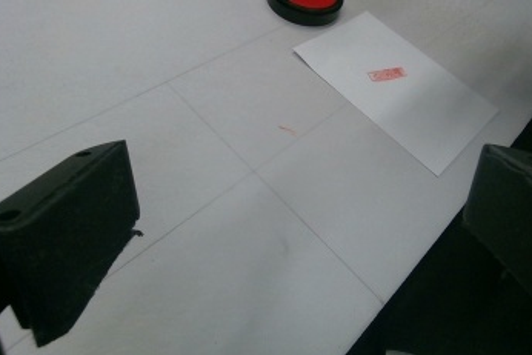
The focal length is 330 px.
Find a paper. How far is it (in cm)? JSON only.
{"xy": [406, 92], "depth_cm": 26.9}
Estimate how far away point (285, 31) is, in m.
0.281
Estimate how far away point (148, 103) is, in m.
0.220
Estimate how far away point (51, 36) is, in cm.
23.4
